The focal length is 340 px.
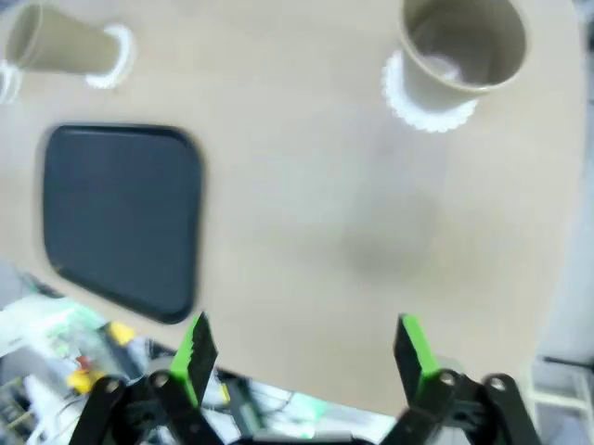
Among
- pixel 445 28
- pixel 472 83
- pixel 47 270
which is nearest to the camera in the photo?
pixel 445 28

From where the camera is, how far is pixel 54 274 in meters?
0.501

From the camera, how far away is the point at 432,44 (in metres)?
0.276

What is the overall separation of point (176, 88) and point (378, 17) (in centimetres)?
24.8

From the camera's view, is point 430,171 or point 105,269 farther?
point 105,269

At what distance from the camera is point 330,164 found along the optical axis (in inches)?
13.50

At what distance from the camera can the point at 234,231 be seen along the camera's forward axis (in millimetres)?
386

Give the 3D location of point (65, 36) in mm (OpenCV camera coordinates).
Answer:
(-273, -226, 272)

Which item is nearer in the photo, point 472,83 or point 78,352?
point 472,83

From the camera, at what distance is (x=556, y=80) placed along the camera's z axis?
26.0 cm

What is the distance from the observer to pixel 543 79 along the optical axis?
0.265 metres

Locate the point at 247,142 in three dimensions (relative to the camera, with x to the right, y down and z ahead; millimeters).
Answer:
(-60, -99, 360)

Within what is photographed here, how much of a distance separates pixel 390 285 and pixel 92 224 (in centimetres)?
42.4

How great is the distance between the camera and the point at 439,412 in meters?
0.075

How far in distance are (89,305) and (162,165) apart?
0.292 meters

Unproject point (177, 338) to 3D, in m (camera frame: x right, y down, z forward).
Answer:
(-0.177, 0.153, 0.443)

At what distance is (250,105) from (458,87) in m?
0.243

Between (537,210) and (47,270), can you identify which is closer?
(537,210)

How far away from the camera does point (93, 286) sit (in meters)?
0.464

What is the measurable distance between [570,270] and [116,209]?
4.794 ft

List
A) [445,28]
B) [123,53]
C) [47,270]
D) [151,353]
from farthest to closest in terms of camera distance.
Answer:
[151,353] → [47,270] → [123,53] → [445,28]

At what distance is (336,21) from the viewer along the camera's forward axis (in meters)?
0.309

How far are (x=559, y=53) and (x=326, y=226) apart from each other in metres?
0.335
